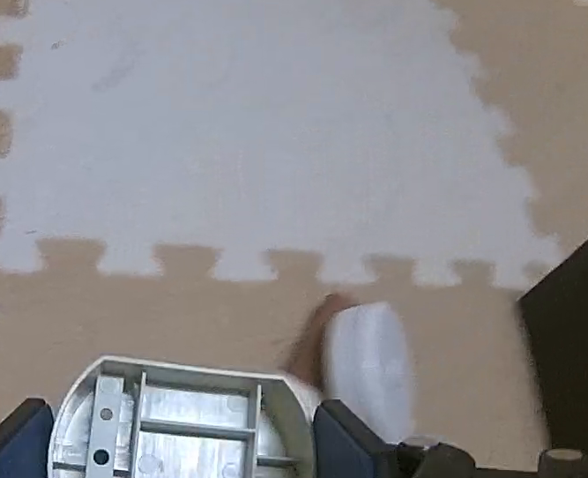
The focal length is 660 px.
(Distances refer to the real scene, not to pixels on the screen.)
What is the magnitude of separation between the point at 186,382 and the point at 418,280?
16.9 cm

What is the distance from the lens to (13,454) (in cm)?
11.2

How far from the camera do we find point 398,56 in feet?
1.285

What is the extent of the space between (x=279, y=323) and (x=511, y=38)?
31.9cm

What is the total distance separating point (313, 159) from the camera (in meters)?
0.319

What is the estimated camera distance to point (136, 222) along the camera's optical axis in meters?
0.265

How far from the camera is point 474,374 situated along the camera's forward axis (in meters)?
0.284

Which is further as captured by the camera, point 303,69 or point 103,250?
point 303,69

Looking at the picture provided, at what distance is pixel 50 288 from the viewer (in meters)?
0.235

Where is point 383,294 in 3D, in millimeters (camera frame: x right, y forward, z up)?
(40, 290, -24)

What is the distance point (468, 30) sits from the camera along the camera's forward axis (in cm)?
44.2

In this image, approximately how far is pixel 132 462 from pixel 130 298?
0.113 metres

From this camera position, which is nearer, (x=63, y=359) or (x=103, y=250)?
(x=63, y=359)

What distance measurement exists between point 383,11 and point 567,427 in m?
0.281

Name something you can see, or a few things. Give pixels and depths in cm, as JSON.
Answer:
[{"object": "foam puzzle mat", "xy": [230, 111], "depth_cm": 31.7}]

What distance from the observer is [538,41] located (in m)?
0.475

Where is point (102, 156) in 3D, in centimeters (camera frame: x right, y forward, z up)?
(-8.2, 27.7, 3.6)

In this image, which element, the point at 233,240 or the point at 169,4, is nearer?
the point at 233,240
